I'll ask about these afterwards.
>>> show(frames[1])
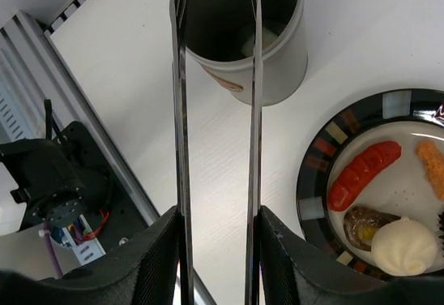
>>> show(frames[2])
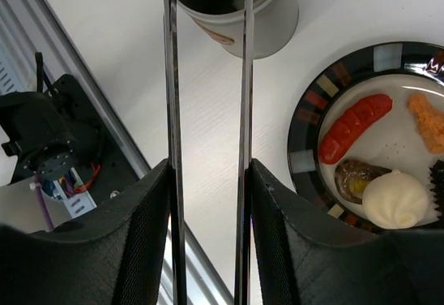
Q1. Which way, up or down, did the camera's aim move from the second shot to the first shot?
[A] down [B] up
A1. B

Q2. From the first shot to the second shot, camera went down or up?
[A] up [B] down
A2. B

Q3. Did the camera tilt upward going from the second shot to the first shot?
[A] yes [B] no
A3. A

